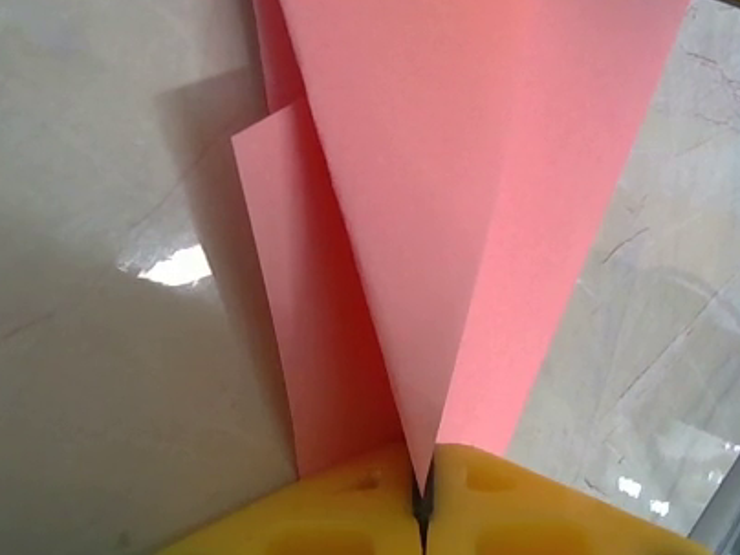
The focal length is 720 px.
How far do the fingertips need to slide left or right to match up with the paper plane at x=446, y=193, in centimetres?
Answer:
0.3 cm right
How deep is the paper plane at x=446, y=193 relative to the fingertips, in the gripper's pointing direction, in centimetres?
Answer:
1.2 cm
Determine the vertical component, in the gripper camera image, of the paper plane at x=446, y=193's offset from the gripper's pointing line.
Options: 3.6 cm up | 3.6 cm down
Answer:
3.6 cm up
